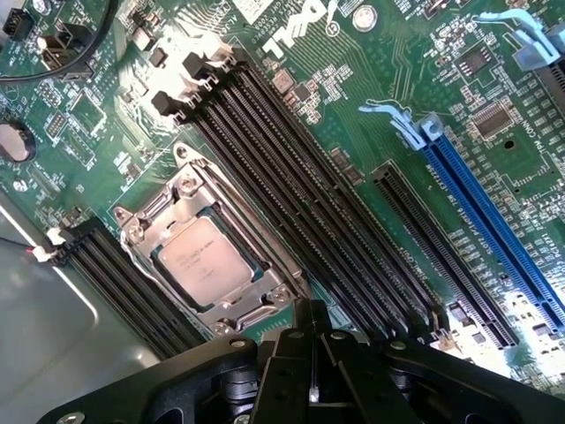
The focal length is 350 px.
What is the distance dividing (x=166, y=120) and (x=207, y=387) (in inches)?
4.55

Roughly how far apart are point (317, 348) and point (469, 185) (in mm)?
76

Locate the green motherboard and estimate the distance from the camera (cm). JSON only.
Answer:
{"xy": [371, 97], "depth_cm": 12.9}

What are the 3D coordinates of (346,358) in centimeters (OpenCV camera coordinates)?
(1.8, 3.9, 9.6)

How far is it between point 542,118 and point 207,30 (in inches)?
4.99

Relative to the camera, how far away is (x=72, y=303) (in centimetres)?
21.0

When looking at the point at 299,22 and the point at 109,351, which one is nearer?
the point at 299,22

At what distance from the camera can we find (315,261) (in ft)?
0.52

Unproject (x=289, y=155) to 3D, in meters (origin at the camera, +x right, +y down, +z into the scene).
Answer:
(0.003, -0.024, 0.141)

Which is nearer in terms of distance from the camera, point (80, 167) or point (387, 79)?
point (387, 79)

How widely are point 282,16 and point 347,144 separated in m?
0.05

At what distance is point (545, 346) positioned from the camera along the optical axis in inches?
5.74

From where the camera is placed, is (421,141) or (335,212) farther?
(335,212)

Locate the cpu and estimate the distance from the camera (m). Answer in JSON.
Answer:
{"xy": [204, 261], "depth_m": 0.173}

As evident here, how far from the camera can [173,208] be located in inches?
6.59

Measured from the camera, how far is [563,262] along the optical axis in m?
0.13

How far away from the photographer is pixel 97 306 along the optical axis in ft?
0.72

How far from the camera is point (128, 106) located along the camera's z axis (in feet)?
0.53

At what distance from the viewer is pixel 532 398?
7.6 cm
